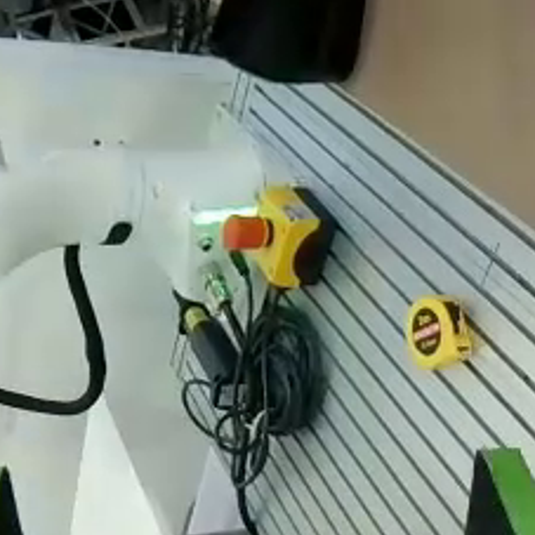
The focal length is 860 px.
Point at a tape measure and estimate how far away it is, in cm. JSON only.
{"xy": [441, 338], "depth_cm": 67.7}
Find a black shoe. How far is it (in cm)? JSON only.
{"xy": [288, 24], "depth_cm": 55.1}
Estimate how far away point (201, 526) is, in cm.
110.4
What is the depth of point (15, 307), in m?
2.17
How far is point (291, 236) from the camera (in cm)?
85.0
